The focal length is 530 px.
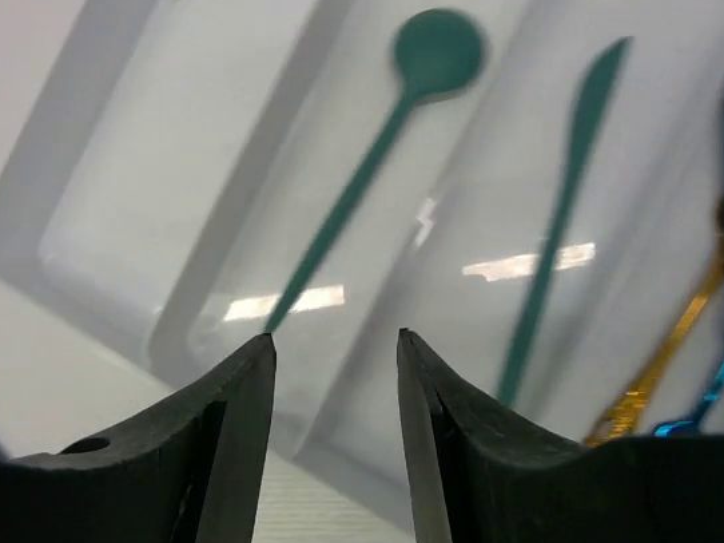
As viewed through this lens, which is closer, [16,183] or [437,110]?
[437,110]

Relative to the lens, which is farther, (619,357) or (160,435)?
(619,357)

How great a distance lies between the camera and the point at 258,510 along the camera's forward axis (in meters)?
0.247

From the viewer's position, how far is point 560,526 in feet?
0.127

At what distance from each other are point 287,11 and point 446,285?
0.156 m

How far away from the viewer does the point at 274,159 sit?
0.838 feet

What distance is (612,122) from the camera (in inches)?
9.10

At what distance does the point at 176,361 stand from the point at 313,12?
18.4 centimetres

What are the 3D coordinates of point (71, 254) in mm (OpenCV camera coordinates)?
(-153, -9, 274)

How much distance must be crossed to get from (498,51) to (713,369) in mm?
165

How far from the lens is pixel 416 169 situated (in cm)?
24.4

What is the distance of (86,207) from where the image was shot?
27.4 cm

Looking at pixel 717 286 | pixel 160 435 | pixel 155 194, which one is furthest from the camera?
pixel 155 194

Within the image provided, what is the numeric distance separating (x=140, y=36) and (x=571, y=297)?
25.1cm

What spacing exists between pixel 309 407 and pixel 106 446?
0.583 feet

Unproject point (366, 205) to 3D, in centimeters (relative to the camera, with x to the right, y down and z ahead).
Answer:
(0.2, -3.1, 24.6)

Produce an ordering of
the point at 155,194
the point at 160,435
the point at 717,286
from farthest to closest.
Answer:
the point at 155,194
the point at 717,286
the point at 160,435

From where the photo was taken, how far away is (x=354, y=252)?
0.808ft

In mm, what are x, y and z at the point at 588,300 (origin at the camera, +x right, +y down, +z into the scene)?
(97, 12, 228)

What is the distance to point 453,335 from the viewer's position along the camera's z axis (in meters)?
0.237

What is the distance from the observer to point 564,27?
0.236 m

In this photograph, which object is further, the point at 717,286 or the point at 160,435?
the point at 717,286

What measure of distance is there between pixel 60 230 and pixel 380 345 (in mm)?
181
